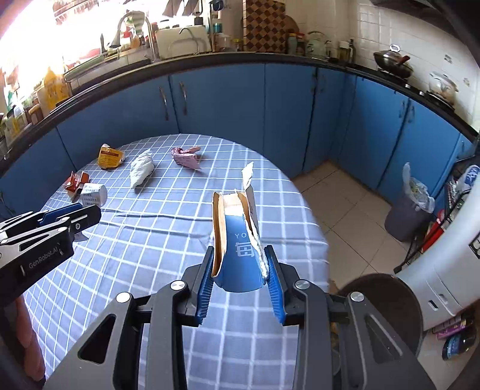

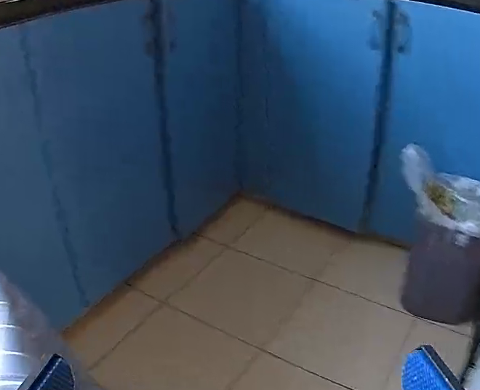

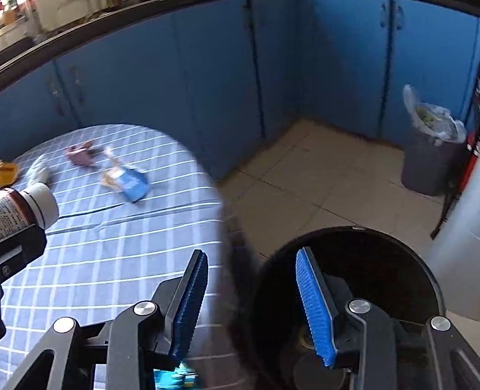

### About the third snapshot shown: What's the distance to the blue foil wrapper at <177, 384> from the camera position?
6.1 inches

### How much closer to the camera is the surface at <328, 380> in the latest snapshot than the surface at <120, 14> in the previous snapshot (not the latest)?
21.8 inches

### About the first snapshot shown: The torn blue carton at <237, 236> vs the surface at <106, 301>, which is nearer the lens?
the torn blue carton at <237, 236>

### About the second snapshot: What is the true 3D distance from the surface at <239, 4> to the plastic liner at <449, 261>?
36.5 inches

